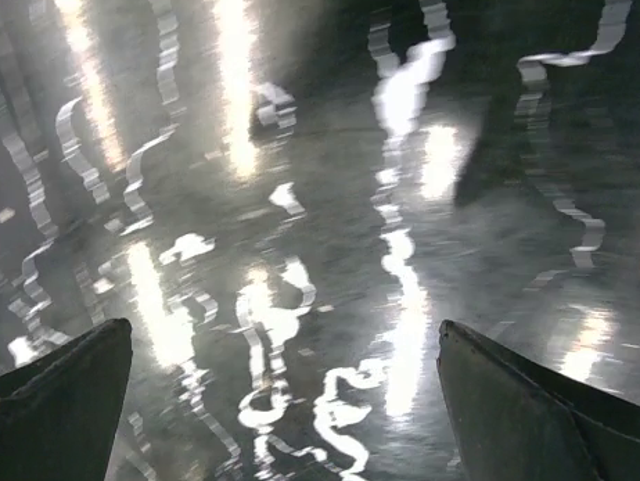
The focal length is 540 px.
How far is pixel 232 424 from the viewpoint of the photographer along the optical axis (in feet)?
0.915

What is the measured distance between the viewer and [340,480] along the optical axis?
28.9 centimetres

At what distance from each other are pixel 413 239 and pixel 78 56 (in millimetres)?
119

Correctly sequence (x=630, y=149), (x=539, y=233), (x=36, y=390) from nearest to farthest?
(x=36, y=390)
(x=630, y=149)
(x=539, y=233)

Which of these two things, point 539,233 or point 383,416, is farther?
point 383,416

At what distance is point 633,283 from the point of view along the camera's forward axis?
0.171m

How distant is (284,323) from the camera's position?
0.218 metres

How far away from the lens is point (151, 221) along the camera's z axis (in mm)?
199

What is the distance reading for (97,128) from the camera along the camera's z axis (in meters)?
0.177

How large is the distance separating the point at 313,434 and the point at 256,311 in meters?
0.087

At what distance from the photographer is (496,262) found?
17.7 cm

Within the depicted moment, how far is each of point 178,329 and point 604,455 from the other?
194mm

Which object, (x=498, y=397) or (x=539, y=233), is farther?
(x=539, y=233)

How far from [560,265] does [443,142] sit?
5.6cm

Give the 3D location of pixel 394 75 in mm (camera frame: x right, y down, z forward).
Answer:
(19, -43, 146)

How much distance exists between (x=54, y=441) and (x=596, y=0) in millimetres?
147

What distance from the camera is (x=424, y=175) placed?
16.3cm

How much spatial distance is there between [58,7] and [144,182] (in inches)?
2.34

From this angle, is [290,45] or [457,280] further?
[457,280]

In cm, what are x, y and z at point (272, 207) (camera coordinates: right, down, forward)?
(-1.6, -1.1, 18.3)

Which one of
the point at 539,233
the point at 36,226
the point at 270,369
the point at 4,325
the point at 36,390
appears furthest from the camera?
the point at 4,325

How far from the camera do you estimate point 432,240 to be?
0.177 metres

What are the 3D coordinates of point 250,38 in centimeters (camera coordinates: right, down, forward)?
(-1.9, -5.5, 14.8)
